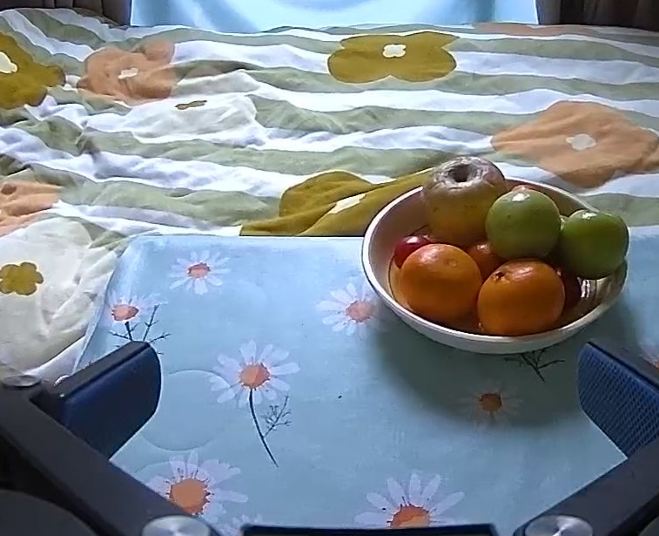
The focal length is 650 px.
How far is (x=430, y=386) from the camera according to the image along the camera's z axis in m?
0.424

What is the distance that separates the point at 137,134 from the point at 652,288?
0.936 meters

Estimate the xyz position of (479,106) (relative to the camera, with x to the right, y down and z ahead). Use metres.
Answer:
(0.265, -0.283, 1.104)

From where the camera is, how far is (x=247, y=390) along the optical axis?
17.09 inches

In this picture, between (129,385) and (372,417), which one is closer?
(129,385)

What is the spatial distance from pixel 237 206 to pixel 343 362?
0.543 meters

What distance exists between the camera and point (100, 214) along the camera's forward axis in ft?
3.186

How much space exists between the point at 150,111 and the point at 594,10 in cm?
113.4

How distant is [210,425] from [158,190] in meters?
0.662

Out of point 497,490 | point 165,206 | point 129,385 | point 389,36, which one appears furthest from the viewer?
point 389,36

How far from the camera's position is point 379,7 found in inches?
65.37

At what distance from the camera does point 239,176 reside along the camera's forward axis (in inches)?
39.83

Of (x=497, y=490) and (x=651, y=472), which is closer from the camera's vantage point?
(x=651, y=472)

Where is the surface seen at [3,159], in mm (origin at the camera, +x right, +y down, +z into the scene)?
(-608, -188, 1089)

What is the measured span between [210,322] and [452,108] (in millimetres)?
765

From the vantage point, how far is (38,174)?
1.069 meters

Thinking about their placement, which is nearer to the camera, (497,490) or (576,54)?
(497,490)

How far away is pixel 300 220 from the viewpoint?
89.2 cm

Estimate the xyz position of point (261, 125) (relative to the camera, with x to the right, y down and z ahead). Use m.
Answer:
(-0.121, -0.248, 1.120)

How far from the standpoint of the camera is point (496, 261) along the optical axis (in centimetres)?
45.7

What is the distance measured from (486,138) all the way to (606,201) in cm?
25.0

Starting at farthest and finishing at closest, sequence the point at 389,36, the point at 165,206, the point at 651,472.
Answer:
the point at 389,36, the point at 165,206, the point at 651,472

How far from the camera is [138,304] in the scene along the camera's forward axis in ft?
1.672
